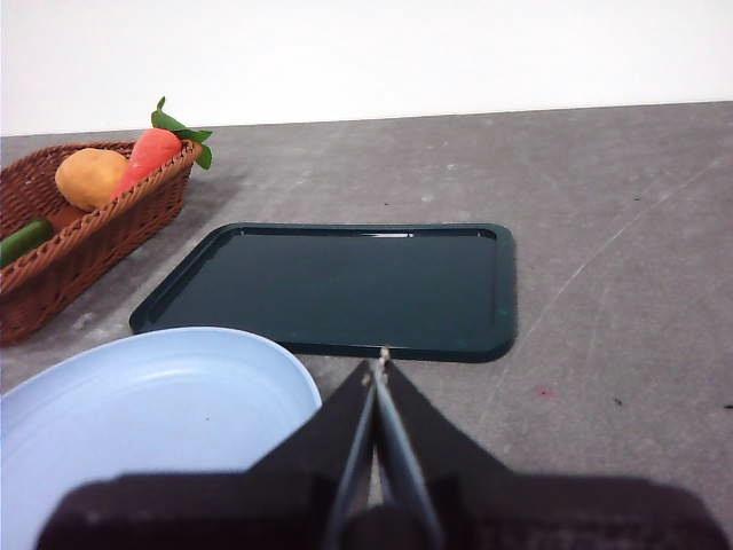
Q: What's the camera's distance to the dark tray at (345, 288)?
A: I'd say 385 mm.
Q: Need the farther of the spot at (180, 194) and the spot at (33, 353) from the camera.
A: It's the spot at (180, 194).
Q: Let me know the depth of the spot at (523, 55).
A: 661 mm, roughly.
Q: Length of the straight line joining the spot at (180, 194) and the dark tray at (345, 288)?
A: It's about 243 mm.
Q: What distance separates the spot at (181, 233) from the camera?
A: Somewhere near 503 mm.
